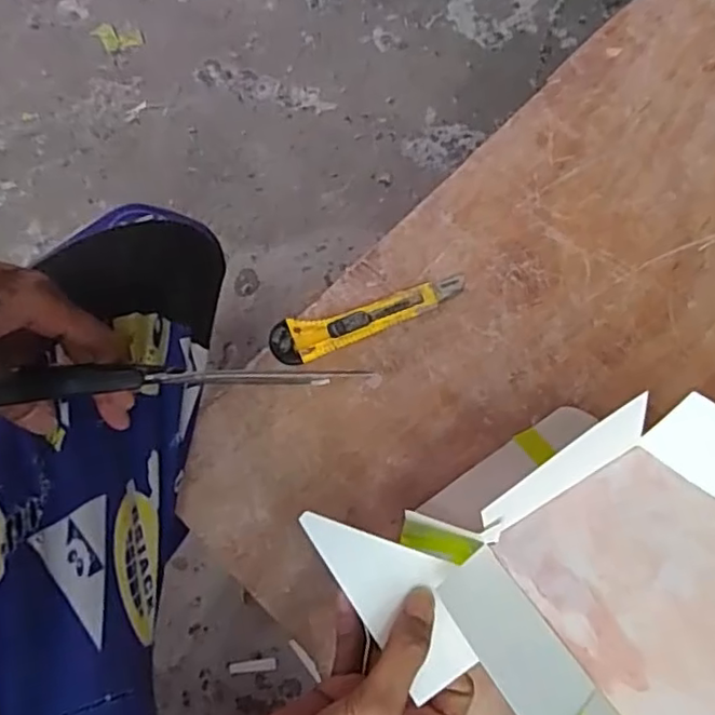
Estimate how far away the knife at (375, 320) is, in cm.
54.0
